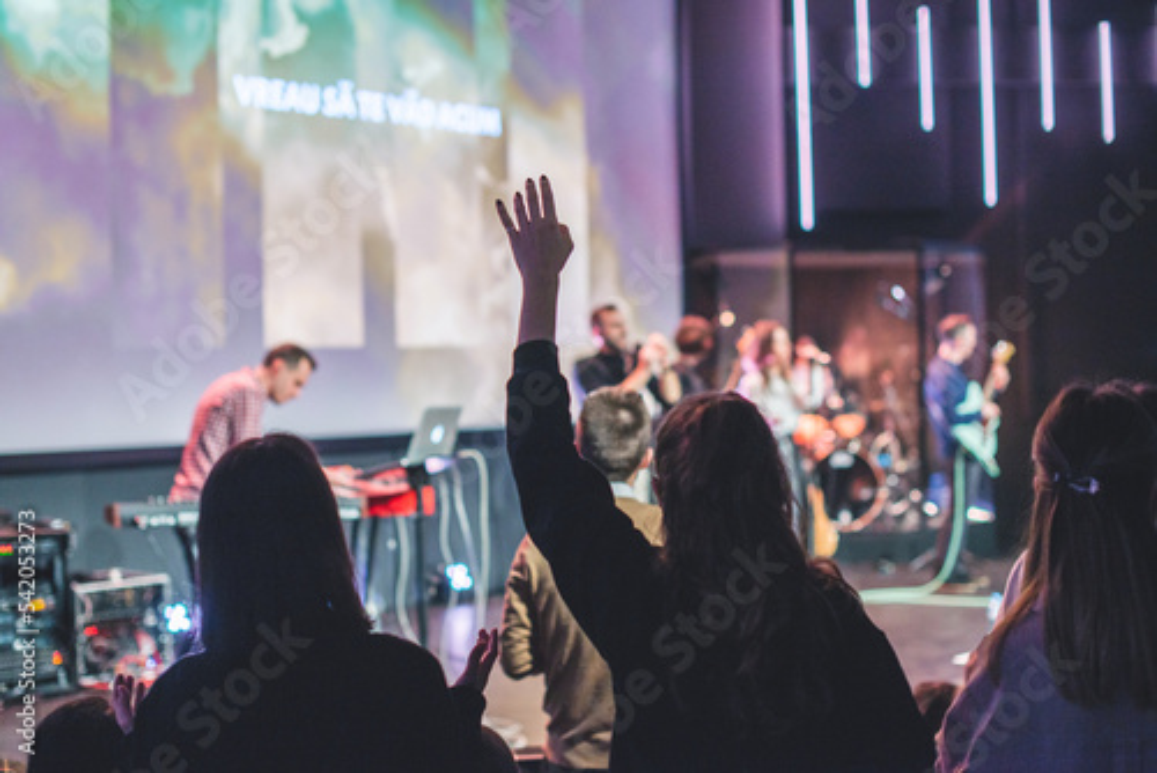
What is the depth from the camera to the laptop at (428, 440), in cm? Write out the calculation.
Opposite edges: (402, 463), (461, 408)
True size across the view ~ 34.6 cm
Size in pixels = sqrt((461 - 402)**2 + (463 - 408)**2) = 81 px
Focal length ~ 1300 px
Depth = focal length * true size / size in pixels = 1300 * 34.6 / 81 = 555.3 cm
